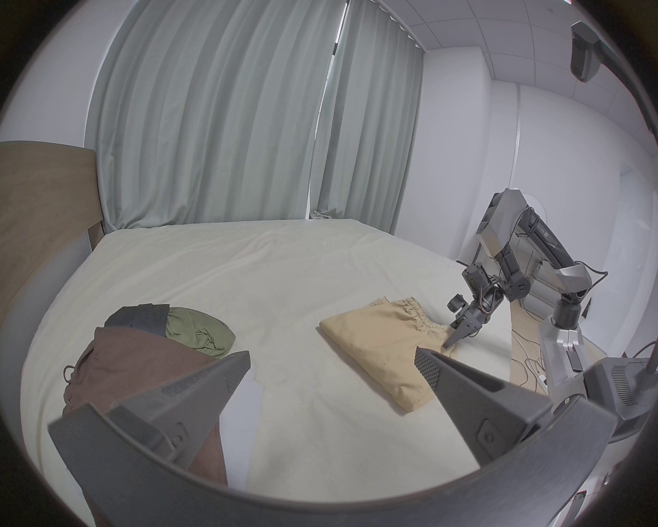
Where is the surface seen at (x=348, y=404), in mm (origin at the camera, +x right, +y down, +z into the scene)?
(31, 220, 232)

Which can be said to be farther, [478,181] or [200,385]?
[478,181]

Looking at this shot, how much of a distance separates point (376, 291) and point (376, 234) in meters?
0.888

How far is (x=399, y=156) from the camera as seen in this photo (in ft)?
5.854

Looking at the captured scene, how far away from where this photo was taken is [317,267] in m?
0.646

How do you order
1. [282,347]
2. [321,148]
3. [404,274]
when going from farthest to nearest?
[321,148], [404,274], [282,347]

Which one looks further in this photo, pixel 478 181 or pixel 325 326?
pixel 478 181

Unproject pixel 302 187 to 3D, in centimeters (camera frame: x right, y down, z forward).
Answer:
(-21.2, -59.6, 133.1)

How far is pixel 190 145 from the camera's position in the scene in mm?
723

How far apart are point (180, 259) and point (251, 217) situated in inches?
29.95

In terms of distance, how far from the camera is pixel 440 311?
1.631 ft

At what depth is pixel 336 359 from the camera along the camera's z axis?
0.313m

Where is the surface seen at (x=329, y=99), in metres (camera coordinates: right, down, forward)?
(0.002, -1.278, 1.079)

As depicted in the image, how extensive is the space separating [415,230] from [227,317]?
227.0 cm

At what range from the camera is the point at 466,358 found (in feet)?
1.064

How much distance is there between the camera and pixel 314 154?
1261 millimetres

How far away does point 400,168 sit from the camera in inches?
74.69

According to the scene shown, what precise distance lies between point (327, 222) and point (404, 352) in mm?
1305

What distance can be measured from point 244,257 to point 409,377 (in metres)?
0.616

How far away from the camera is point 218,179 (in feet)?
3.086

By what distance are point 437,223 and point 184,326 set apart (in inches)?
93.83

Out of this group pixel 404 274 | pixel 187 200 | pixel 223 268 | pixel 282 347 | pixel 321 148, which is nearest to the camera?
pixel 282 347

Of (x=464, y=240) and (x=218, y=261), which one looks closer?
(x=218, y=261)
